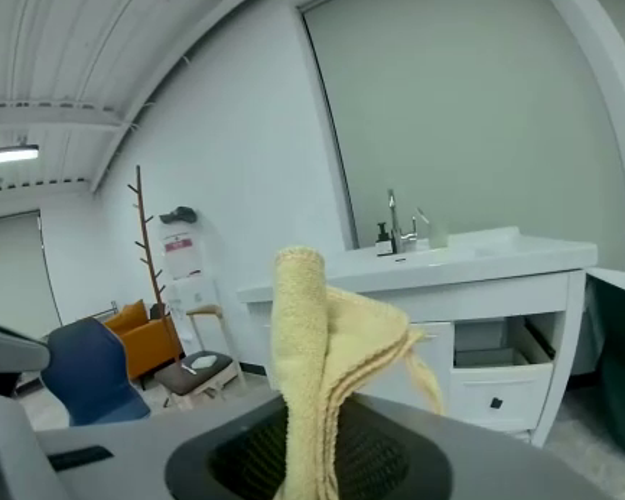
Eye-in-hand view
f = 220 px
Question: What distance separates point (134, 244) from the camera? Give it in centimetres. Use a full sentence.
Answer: Point (134, 244) lies at roughly 222.0 centimetres from the camera.

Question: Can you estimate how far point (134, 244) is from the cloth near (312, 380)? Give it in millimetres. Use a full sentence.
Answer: The 3D distance between the cloth near (312, 380) and point (134, 244) comes to 3014 millimetres.

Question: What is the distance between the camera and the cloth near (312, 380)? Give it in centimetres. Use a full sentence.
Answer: The camera is separated from the cloth near (312, 380) by 8.0 centimetres.

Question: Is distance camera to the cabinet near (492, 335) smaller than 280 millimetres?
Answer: No

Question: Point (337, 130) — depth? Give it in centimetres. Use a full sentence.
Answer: From the lens, point (337, 130) is about 116.5 centimetres away.

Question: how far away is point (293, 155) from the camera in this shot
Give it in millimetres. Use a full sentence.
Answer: Point (293, 155) lies at roughly 1158 millimetres from the camera.

